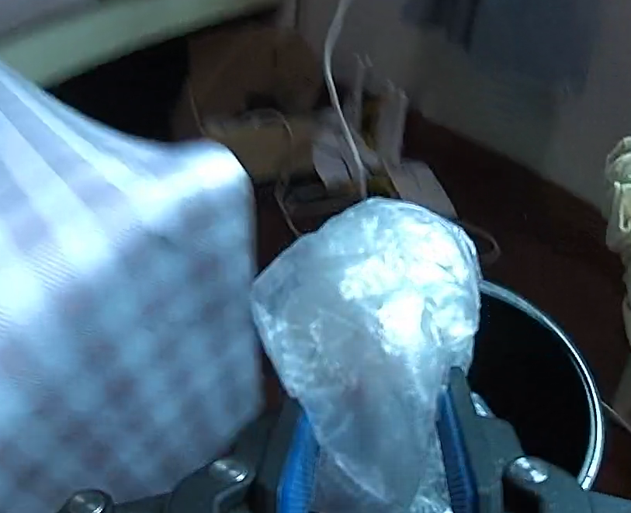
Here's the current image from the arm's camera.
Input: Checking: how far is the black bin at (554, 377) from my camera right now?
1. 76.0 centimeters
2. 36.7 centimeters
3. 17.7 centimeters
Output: 2
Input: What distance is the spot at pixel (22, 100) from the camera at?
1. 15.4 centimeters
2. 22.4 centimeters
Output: 2
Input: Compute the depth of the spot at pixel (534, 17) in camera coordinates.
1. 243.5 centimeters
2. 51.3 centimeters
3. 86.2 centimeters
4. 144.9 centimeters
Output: 2
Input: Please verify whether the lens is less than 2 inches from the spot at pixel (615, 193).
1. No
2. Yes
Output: 1
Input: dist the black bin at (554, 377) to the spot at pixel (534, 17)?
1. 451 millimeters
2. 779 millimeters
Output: 1
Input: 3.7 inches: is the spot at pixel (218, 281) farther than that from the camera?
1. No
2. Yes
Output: 2
